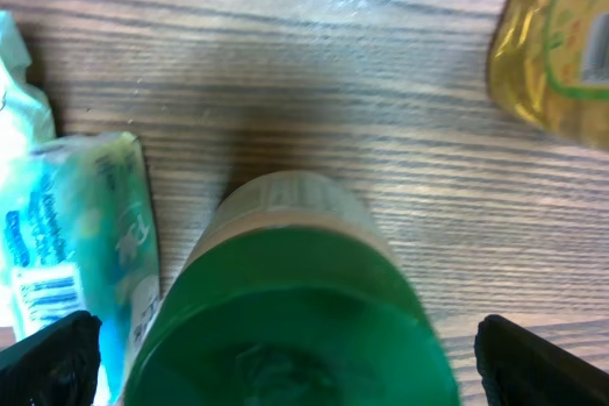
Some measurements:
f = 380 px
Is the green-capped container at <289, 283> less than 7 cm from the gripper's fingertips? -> yep
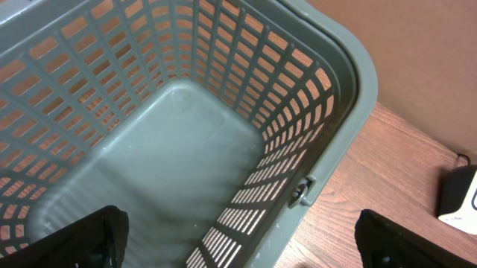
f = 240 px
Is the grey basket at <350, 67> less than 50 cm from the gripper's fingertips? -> yep
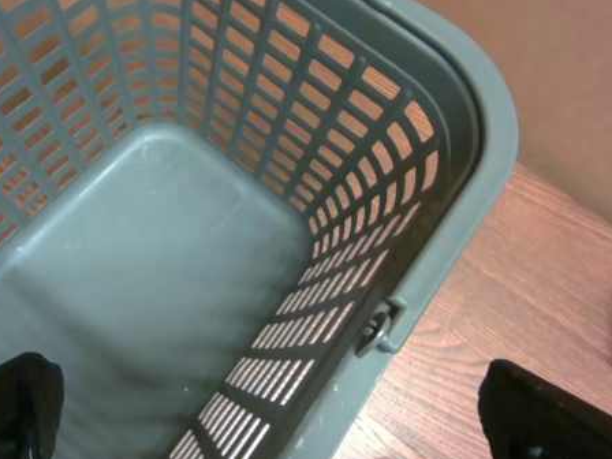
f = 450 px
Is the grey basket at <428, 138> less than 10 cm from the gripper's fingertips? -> nope
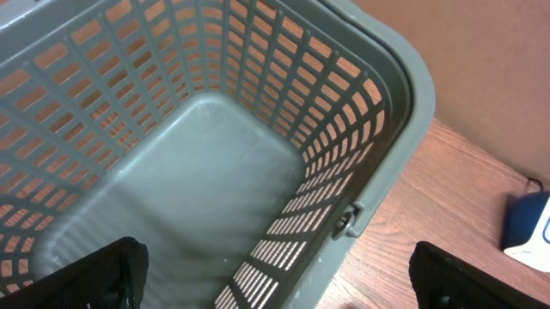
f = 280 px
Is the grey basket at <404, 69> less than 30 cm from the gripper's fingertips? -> yep
